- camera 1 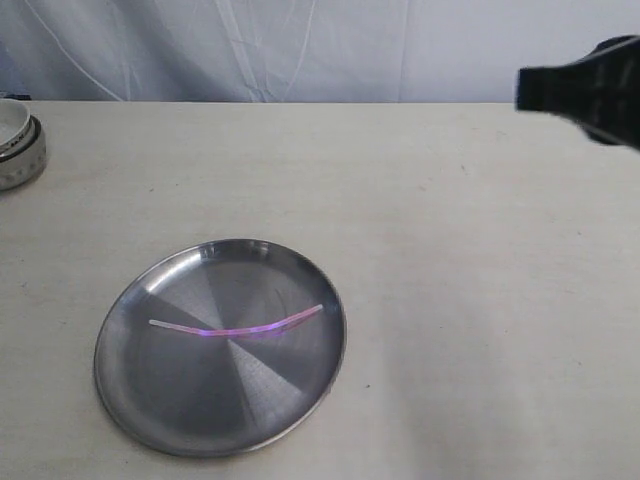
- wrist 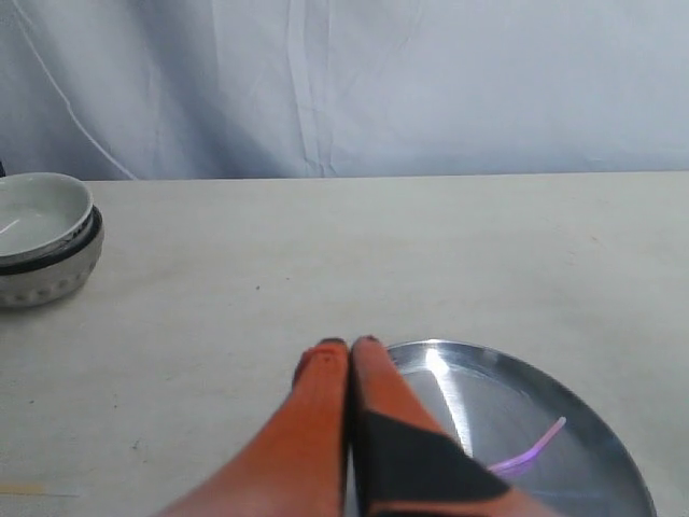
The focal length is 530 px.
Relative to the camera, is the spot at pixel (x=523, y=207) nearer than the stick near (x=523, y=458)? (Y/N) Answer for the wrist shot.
N

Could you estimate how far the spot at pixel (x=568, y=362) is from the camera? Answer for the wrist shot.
0.523 m

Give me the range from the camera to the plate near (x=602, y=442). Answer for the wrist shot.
0.425 m

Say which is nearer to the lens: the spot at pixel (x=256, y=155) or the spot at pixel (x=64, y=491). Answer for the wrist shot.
The spot at pixel (x=64, y=491)

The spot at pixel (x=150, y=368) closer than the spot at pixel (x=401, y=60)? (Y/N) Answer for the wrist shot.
Y

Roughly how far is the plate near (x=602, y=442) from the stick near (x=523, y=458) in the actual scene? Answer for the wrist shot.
0.063 m

